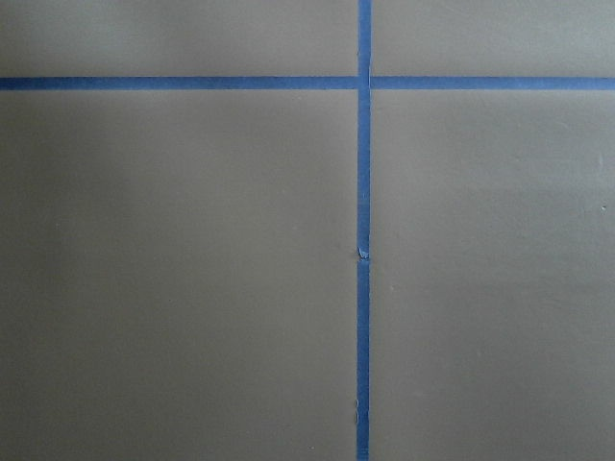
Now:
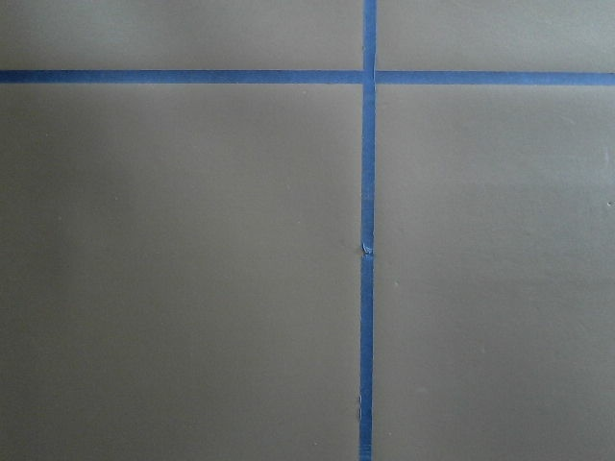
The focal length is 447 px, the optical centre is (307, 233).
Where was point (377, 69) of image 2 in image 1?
[372, 75]
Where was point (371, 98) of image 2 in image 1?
[366, 103]
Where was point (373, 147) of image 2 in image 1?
[368, 152]
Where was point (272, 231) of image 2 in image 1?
[268, 237]
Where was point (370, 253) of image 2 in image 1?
[366, 257]
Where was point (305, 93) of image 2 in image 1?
[300, 99]
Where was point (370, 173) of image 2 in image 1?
[366, 178]
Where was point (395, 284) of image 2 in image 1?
[391, 289]
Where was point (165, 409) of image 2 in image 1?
[163, 414]
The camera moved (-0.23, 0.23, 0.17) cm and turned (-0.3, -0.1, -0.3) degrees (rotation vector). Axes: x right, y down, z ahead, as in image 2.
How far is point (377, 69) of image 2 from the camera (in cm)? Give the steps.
Same point in image 1: (372, 75)
Lens distortion: small
Corrected for the turn = (372, 75) rotated by (0.3, 0.1, 0.3) degrees = (374, 73)
Disparity in y = 73 − 69 = 4 px, too small to triangulate
Depth by eye ≈ 34.5 cm
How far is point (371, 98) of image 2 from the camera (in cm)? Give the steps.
Same point in image 1: (366, 103)
Lens distortion: small
Corrected for the turn = (366, 103) rotated by (0.3, 0.1, 0.3) degrees = (368, 101)
Disparity in x = 368 − 371 = -3 px, too small to triangulate
Depth by eye ≈ 34.6 cm
